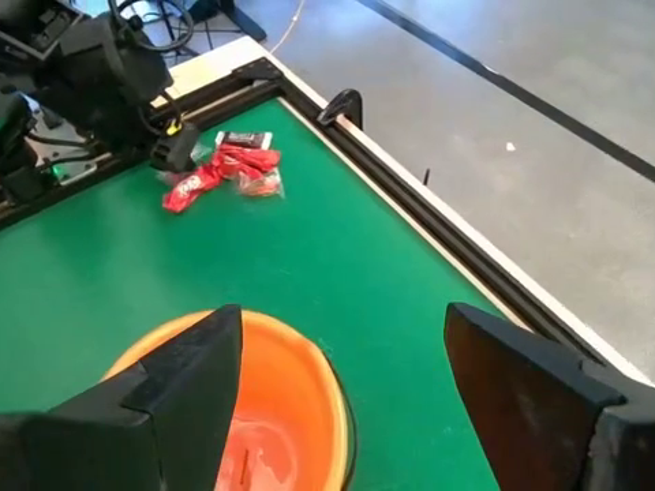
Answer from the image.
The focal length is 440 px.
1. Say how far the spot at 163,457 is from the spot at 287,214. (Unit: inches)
about 18.9 inches
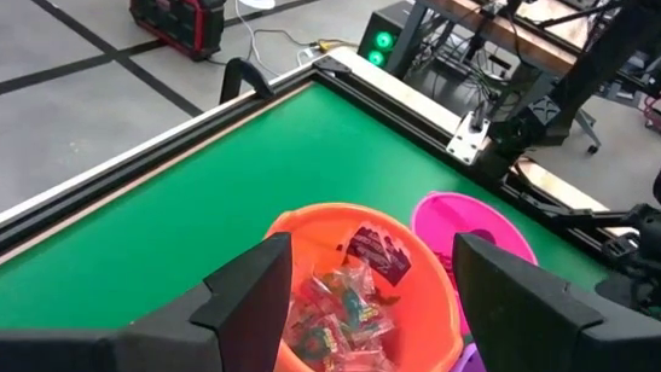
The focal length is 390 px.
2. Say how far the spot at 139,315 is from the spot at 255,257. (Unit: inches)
about 13.5 inches
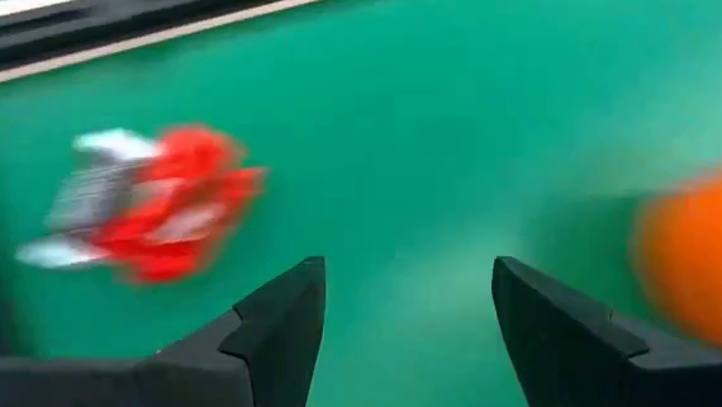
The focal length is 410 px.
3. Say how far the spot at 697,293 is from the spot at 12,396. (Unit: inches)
about 11.7 inches
